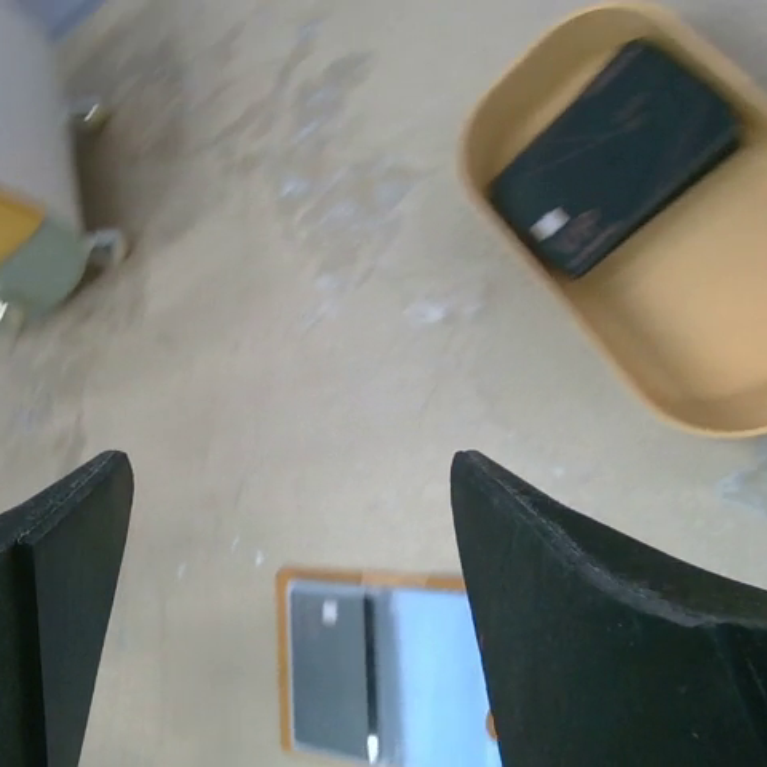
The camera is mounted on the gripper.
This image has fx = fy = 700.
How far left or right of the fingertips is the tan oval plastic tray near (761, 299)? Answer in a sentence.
Relative to the jaws, the side-to-side position of the tan oval plastic tray is 7.4 inches right.

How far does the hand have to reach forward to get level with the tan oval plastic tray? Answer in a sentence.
The forward distance from the fingertips along the gripper's pointing direction to the tan oval plastic tray is 4.8 inches.

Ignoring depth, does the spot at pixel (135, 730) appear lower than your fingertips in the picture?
Yes.

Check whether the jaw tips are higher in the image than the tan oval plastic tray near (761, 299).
No.

